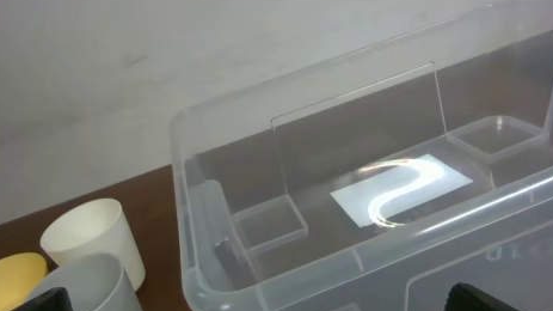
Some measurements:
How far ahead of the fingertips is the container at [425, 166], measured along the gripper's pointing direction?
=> About 0.310 metres, forward only.
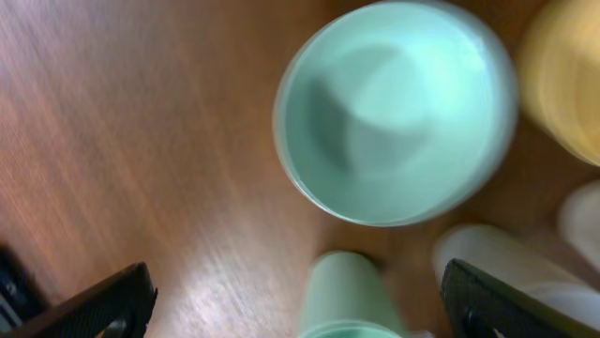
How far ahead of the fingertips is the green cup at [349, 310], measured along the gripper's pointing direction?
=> About 0.049 metres, forward only.
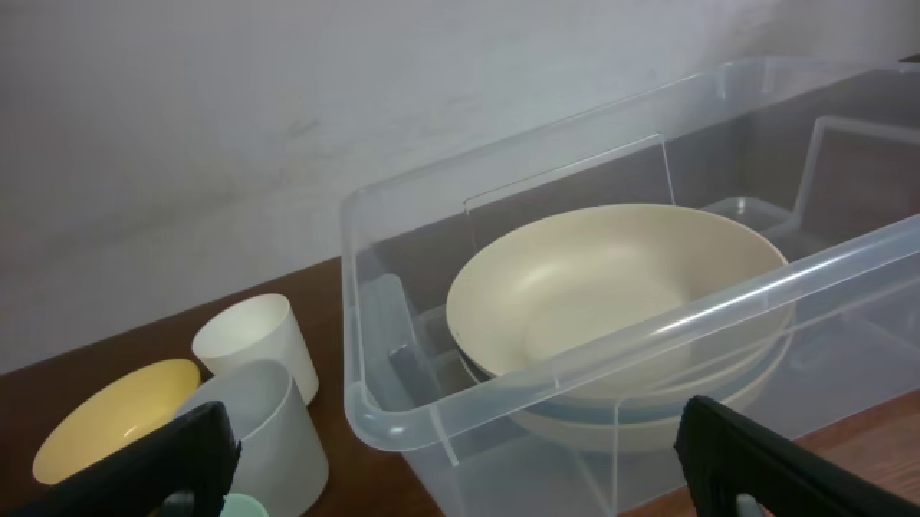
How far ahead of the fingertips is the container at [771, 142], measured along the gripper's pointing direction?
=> About 0.344 metres, forward only.
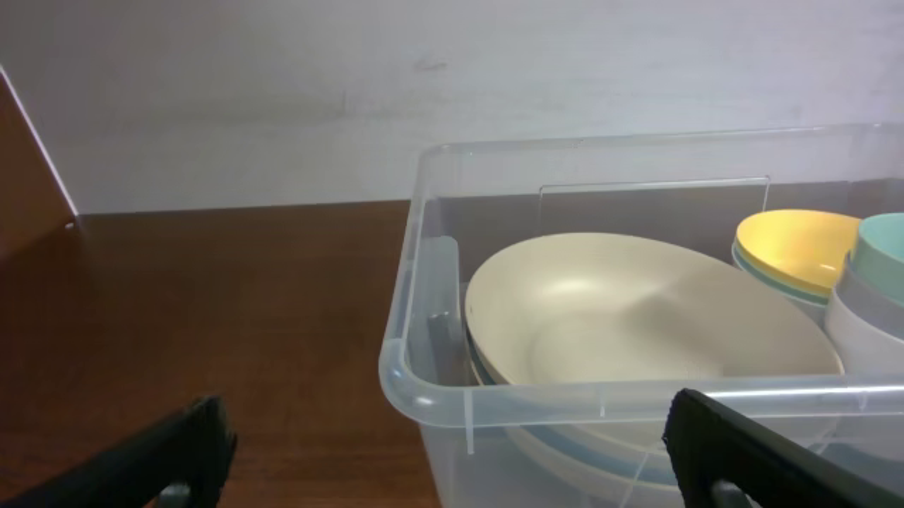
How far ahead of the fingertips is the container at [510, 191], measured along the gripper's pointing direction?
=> About 0.306 metres, forward only.
